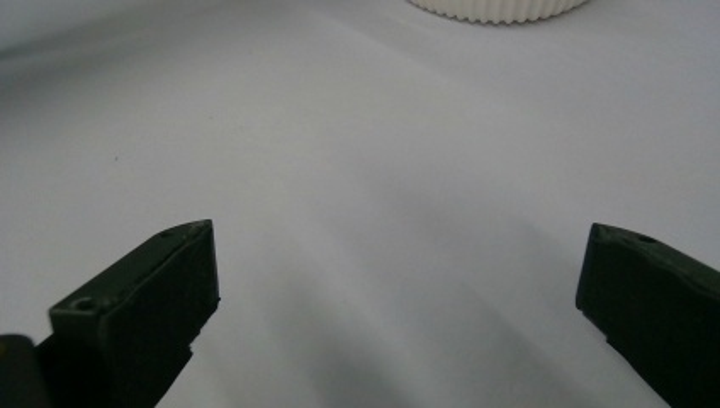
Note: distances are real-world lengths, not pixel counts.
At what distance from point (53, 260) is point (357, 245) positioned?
5.23 inches

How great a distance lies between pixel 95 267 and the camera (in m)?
0.153

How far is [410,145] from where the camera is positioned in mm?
170

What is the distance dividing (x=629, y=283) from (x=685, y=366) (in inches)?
0.64

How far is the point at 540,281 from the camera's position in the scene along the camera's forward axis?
0.404ft

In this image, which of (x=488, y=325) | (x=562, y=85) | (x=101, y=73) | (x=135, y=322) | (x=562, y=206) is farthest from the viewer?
(x=101, y=73)

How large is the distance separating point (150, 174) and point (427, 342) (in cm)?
15.4

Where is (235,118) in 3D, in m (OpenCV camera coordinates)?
(-0.068, -0.047, 0.201)

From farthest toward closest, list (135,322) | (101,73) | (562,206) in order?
(101,73)
(562,206)
(135,322)

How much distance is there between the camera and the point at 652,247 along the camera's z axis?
72 mm

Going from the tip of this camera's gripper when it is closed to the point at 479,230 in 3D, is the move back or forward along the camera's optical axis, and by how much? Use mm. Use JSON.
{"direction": "forward", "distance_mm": 26}

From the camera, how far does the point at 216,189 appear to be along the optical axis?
170 millimetres

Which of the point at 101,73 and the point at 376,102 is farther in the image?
the point at 101,73

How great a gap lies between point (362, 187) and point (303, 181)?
1.09 inches

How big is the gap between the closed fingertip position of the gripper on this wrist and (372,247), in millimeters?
30

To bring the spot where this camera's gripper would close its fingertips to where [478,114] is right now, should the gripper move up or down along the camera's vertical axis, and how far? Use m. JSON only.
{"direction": "up", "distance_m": 0.049}

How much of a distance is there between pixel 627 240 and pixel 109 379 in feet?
0.315

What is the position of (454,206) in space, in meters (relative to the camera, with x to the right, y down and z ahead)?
(0.037, 0.001, 0.146)

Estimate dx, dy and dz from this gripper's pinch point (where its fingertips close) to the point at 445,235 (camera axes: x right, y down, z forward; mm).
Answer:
(24, 5, 26)

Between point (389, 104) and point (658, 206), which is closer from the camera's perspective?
point (658, 206)

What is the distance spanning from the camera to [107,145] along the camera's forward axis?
20.3cm

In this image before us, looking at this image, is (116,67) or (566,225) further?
(116,67)

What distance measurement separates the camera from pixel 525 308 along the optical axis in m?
0.118

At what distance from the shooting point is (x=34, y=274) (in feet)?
0.509

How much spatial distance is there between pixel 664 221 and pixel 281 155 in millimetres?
156

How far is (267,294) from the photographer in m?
0.134

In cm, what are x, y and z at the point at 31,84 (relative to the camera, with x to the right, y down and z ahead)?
(-23.0, -8.4, 25.8)
